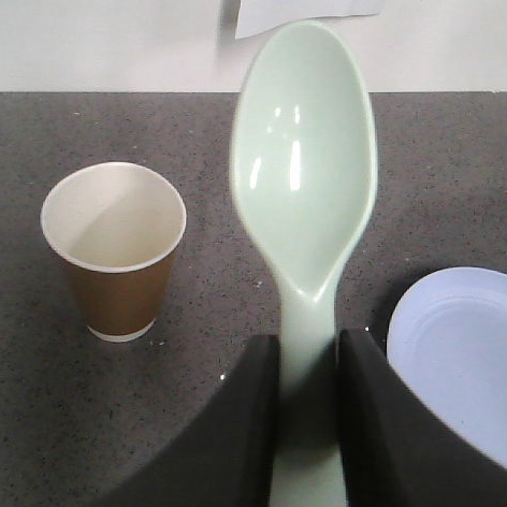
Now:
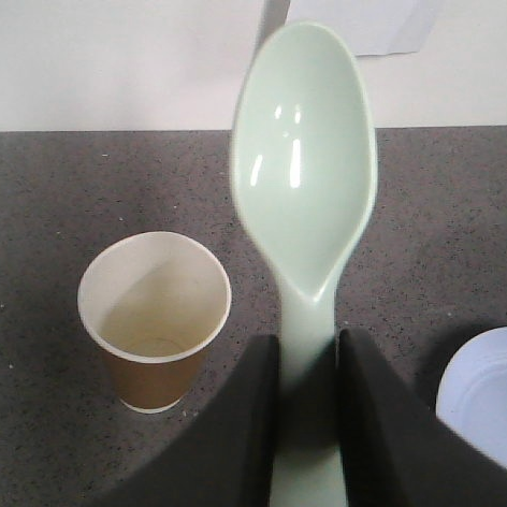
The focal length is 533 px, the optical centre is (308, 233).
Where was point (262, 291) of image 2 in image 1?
[228, 237]
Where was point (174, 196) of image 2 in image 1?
[144, 151]
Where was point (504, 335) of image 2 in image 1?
[455, 275]
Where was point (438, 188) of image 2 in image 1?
[401, 147]
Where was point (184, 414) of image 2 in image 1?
[151, 343]
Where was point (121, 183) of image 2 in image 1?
[93, 139]
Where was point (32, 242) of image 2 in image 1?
[6, 190]
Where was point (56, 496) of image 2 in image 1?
[28, 412]
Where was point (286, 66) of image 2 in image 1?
moved
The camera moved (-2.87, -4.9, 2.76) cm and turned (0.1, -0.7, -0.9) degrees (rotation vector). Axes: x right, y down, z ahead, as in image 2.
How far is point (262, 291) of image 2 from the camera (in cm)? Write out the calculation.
Same point in image 1: (228, 237)
Lens distortion: small
With the camera's turn undone = (228, 237) rotated by (-0.1, 0.7, 0.9) degrees = (235, 237)
Shift in y = 237 - 291 = -54 px
Pixels from centre = 237 - 233 = 4 px
Depth = (focal length × move down - pixels from centre × move ahead) / shift = (533 × (-4.9) - 4 × 2.76) / (-54) = (-2611.7 - 11.04) / (-54) = -2622.74 / (-54) = 48.6 cm
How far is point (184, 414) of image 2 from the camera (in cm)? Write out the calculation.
Same point in image 1: (151, 343)
Lens distortion: small
With the camera's turn undone = (151, 343) rotated by (-0.1, 0.7, 0.9) degrees = (156, 341)
Shift in y = 341 - 414 = -73 px
Pixels from centre = 341 - 233 = 108 px
Depth = (focal length × move down - pixels from centre × move ahead) / shift = (533 × (-4.9) - 108 × 2.76) / (-73) = (-2611.7 - 298.08) / (-73) = -2909.78 / (-73) = 39.9 cm
